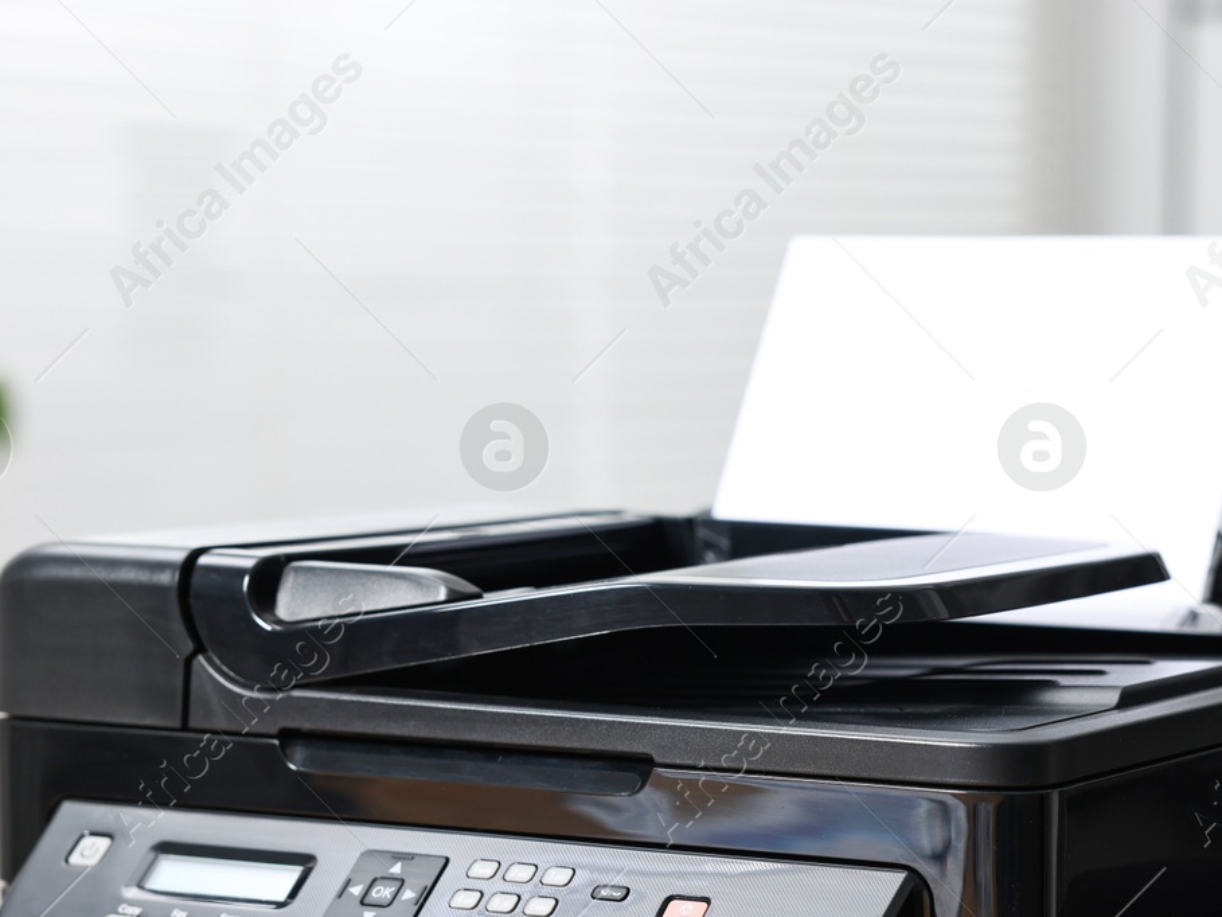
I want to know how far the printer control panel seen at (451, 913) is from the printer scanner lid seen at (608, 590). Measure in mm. The distance is about 115 mm.
